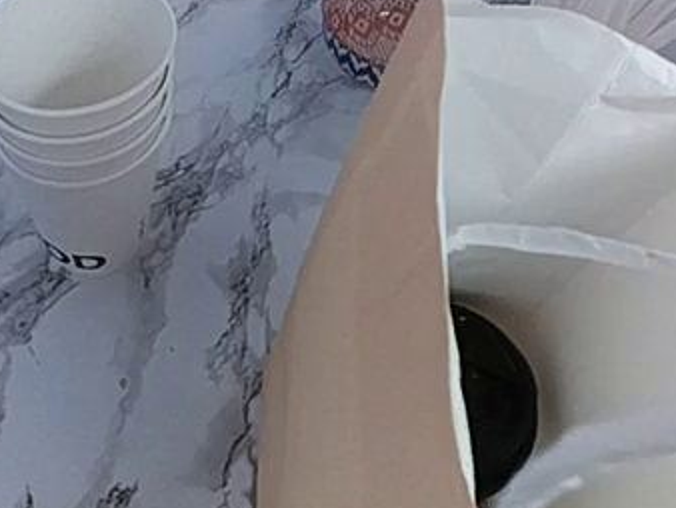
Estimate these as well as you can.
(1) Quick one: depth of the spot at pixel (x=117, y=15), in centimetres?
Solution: 28.1
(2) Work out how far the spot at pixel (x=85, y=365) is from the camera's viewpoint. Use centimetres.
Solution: 35.2
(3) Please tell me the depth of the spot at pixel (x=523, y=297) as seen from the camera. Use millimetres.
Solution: 288
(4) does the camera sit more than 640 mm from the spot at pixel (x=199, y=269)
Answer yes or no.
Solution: No.
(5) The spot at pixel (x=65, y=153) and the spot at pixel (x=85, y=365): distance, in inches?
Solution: 5.5
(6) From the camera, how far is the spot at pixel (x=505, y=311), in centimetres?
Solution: 29.4
